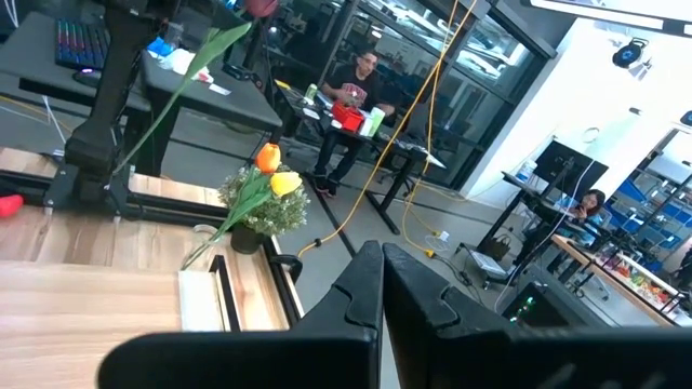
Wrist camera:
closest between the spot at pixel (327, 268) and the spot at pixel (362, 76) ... The spot at pixel (327, 268)
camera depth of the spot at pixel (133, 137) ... 3 ft
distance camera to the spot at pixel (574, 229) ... 10 ft
